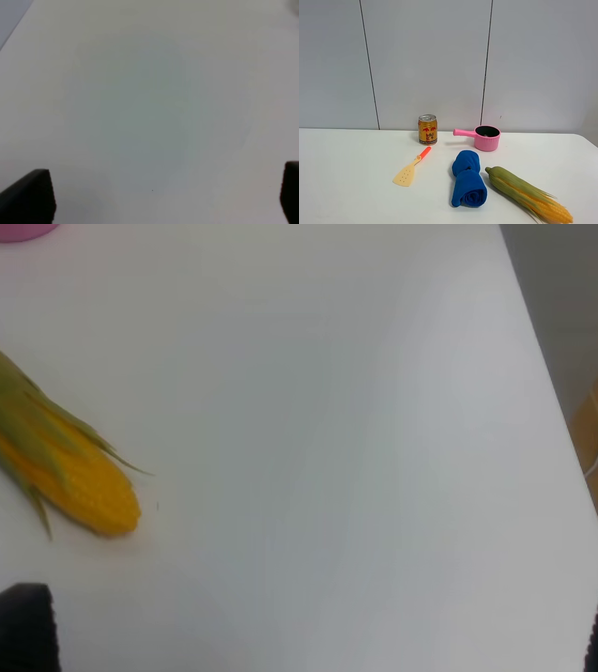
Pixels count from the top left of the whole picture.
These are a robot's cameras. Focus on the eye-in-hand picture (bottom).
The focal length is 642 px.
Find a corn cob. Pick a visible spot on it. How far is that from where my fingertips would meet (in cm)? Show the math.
Where the fingertips would meet: at (336, 635), depth: about 12.0 cm
Corn cob: at (53, 466), depth: about 38.1 cm
Forward = object depth - fingertip depth = 38.1 - 12.0 = 26.1 cm
Right of the fingertips: about -15.6 cm
Down from the fingertips: about -3.2 cm
Distance = sqrt(forward^2 + right^2 + down^2) = sqrt(26.1^2 + (-15.6)^2 + (-3.2)^2) = 30.6 cm
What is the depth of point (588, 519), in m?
0.41
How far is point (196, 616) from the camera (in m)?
0.36
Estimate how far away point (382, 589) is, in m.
0.38
